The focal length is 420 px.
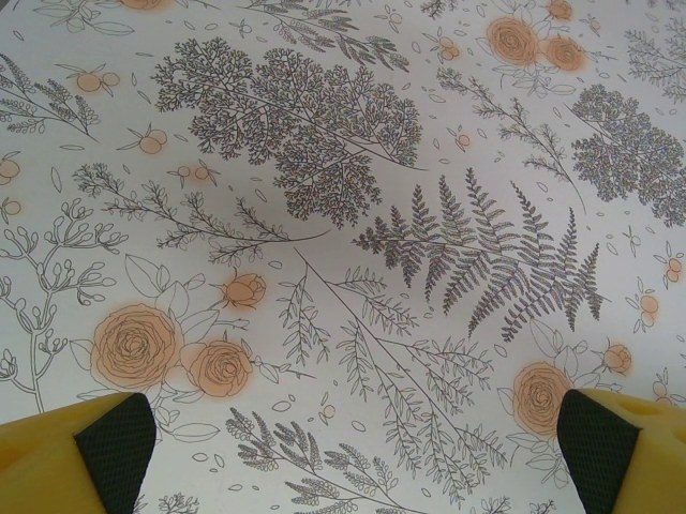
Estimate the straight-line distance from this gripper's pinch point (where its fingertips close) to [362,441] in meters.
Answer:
0.127

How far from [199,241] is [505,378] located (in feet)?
0.592

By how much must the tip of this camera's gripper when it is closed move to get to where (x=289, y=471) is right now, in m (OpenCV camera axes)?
(-0.029, 0.067, 0.103)

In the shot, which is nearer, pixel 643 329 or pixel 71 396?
pixel 71 396

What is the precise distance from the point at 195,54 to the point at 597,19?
0.294 m

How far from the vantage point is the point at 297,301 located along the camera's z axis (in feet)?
0.712

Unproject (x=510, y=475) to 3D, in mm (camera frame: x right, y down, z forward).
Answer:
(86, 115, 218)

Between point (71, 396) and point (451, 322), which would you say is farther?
point (451, 322)

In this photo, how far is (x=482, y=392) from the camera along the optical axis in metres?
0.226

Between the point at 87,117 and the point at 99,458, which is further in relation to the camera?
the point at 87,117

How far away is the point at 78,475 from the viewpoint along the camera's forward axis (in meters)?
0.071

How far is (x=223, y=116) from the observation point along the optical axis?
0.765ft

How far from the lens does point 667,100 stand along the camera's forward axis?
0.308 m

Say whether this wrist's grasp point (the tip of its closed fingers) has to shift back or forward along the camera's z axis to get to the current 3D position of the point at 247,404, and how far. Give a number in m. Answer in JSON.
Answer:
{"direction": "forward", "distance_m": 0.107}

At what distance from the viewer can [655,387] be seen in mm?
249

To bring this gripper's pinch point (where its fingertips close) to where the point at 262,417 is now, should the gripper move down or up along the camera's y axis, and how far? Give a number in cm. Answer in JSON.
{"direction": "down", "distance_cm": 4.2}

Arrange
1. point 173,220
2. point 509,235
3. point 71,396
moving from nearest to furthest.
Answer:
point 71,396, point 173,220, point 509,235

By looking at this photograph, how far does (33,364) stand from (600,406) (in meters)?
0.218

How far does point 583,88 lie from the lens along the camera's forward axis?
11.58 inches

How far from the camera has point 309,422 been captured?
0.669ft

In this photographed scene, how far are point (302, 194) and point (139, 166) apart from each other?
86 millimetres

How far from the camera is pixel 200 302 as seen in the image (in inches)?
8.16

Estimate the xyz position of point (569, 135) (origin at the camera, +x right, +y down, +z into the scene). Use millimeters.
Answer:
(151, -83, 281)

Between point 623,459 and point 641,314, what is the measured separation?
0.230m

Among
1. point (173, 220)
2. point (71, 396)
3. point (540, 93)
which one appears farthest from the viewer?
point (540, 93)

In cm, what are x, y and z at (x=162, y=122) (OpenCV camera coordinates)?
(-10.0, -7.3, 22.5)

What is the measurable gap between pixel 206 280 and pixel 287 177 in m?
0.071
